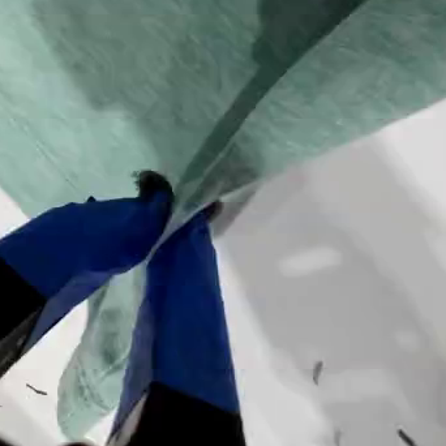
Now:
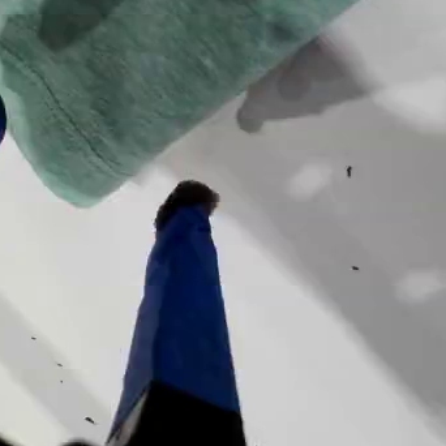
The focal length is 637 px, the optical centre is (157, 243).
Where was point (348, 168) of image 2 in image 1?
hidden
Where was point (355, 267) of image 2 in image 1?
hidden
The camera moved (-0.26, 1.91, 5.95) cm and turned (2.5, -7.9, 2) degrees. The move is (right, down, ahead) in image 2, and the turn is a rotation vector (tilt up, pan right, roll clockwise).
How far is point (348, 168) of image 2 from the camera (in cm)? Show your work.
Match in image 1: hidden, so can't triangulate
Estimated depth ≈ 13.8 cm
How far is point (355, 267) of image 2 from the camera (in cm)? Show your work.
Match in image 1: hidden, so can't triangulate
Estimated depth ≈ 15.1 cm
